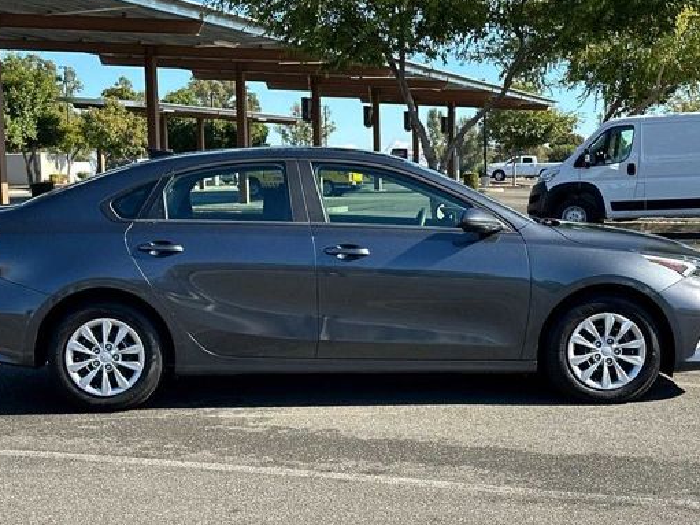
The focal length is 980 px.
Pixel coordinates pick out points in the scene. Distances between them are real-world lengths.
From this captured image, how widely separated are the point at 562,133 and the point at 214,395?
7203 centimetres

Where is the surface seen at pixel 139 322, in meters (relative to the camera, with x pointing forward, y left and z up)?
(6.22, 1.34, -0.38)

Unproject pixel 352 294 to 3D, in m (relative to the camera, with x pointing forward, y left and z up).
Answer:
(6.23, -0.02, -0.20)

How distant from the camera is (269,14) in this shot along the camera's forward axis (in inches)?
473

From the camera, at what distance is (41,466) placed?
16.9ft

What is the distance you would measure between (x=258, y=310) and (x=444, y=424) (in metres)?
1.37

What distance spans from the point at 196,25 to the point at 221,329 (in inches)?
675

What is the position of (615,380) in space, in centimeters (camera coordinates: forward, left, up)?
(639, -172, -76)

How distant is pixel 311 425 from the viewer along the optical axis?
5.95 m

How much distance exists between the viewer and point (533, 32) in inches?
490

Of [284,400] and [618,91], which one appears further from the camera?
[618,91]

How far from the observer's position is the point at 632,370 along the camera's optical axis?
638 cm

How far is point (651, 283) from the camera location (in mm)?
6324

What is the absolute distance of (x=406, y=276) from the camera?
20.5 feet

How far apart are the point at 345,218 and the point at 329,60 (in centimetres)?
659

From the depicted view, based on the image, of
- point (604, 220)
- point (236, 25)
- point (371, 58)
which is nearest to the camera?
point (371, 58)

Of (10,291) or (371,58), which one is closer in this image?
(10,291)

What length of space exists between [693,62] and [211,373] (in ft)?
55.1

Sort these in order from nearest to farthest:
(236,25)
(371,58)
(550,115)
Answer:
(371,58) < (236,25) < (550,115)

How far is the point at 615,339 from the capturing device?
636 cm

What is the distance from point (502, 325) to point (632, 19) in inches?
261

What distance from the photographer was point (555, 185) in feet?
62.0

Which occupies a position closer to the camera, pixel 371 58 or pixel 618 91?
pixel 371 58
